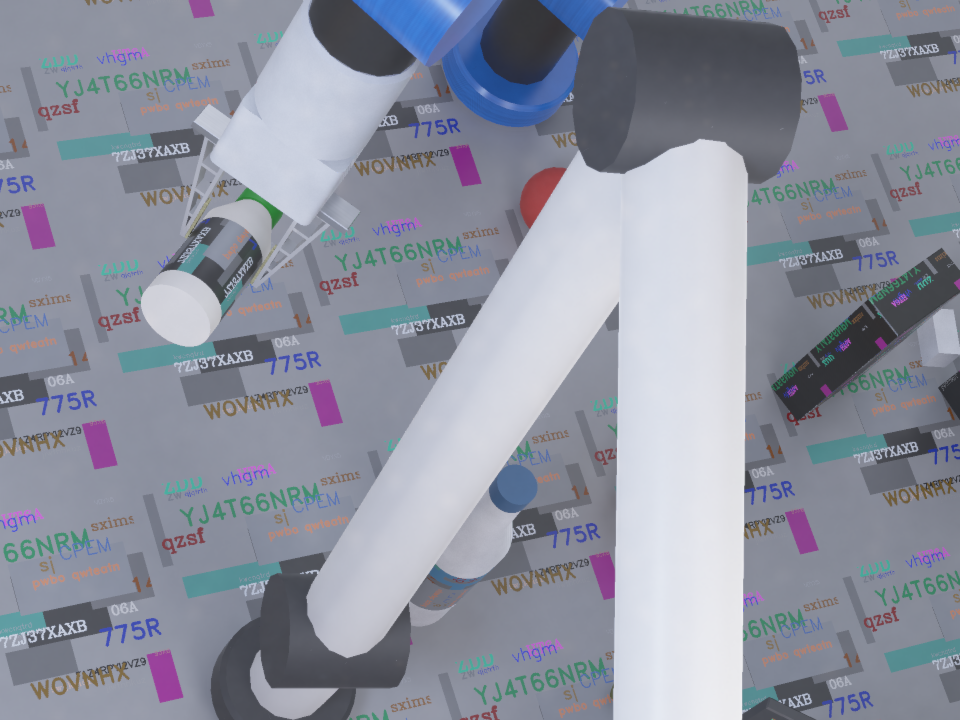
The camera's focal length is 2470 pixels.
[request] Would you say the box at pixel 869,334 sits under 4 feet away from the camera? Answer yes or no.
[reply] No.
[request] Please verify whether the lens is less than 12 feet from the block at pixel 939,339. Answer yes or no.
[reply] Yes.
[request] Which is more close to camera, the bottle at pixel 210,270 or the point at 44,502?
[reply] The bottle at pixel 210,270.
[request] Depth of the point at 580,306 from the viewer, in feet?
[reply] Approximately 4.3 feet.
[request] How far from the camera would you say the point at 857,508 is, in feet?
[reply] Approximately 6.8 feet.
